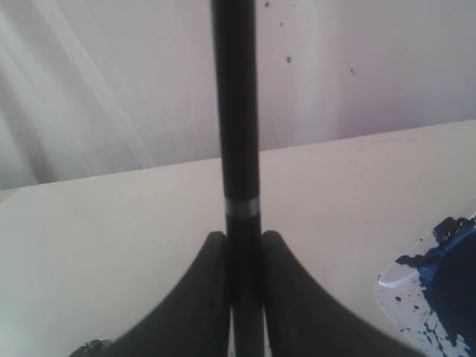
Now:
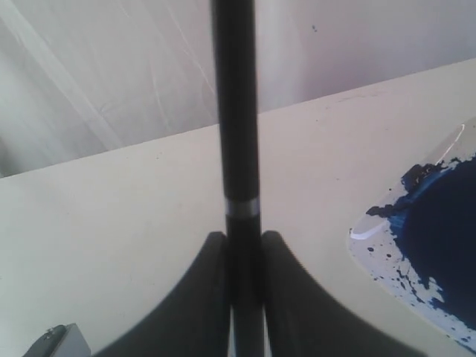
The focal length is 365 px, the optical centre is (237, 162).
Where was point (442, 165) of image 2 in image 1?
[475, 220]
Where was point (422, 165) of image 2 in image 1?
[455, 218]
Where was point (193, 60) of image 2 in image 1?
hidden
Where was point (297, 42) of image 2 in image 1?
[334, 82]
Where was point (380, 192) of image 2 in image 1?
[410, 241]
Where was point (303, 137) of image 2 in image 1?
[335, 176]
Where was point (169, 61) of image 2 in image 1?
[209, 90]
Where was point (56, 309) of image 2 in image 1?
[83, 320]
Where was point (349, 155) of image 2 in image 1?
[380, 199]
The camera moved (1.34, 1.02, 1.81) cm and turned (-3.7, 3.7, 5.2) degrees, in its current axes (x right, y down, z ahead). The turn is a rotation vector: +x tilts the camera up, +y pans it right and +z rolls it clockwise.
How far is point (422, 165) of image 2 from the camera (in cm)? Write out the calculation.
Match in image 1: (455, 218)
Lens distortion: small
Without the rotation = (455, 218) rotated by (3.7, -3.7, -5.2) degrees = (426, 174)
Disparity in y = 174 - 165 = 9 px, too small to triangulate
Depth ≈ 39.5 cm
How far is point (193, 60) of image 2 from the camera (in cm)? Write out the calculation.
Match in image 1: hidden, so can't triangulate
Depth ≈ 75.6 cm
